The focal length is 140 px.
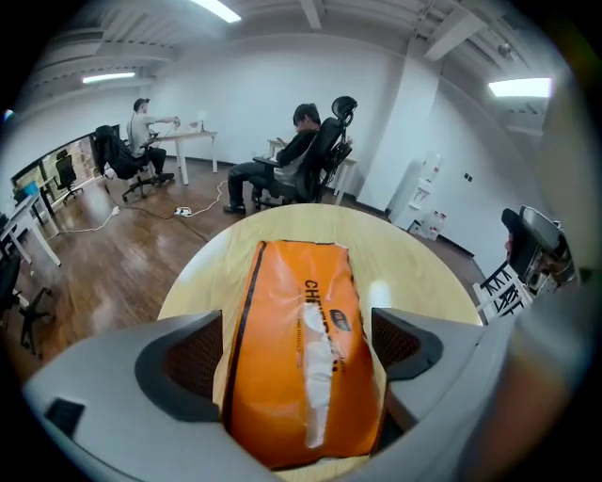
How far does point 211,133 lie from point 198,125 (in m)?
0.386

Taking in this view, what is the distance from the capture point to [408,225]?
2295mm

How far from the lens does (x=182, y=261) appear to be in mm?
940

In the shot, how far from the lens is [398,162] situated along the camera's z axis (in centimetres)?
194.7

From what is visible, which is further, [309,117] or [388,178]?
[388,178]

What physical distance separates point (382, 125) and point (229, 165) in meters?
3.245

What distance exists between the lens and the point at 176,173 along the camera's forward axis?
221.2cm

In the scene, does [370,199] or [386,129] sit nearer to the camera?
[386,129]

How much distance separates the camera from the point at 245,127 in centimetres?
231.4

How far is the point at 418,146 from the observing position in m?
1.678

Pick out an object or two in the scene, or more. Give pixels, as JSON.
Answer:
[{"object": "packet", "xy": [293, 325]}]

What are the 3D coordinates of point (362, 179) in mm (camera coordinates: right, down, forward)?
(1129, -1165, 2460)

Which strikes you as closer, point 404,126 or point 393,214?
point 404,126

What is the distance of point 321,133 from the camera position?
2.746 feet

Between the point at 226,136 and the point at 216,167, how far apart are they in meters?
0.736

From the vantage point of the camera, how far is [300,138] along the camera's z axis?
2.994 feet

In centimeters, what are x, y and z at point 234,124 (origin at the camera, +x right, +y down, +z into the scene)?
(-140.1, -239.8, 229.7)

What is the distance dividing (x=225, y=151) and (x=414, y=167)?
3.834 meters
